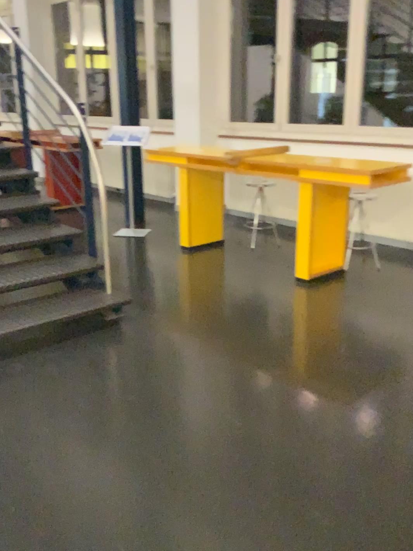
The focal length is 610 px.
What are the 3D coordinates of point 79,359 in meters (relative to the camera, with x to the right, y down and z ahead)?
(-0.71, 0.46, 3.38)

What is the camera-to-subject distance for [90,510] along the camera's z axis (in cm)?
215

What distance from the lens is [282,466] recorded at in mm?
2383

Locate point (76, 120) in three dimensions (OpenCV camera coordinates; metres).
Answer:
(-0.82, -0.97, 3.86)

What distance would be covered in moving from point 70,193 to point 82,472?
249 centimetres

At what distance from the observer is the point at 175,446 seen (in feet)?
8.30

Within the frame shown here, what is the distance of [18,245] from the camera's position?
159 inches

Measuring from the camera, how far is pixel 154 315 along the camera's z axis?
3.96 metres

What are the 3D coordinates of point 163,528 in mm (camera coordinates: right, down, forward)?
(-145, 853, 2059)

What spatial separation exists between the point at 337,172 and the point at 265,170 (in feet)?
2.04

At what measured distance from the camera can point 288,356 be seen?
132 inches

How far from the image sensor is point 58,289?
3.99m

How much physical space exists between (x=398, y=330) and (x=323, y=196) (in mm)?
1338

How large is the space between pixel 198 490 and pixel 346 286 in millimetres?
2558

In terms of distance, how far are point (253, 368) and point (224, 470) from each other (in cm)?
92

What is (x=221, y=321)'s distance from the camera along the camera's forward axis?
3848 mm

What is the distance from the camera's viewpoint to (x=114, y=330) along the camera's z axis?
12.4 ft
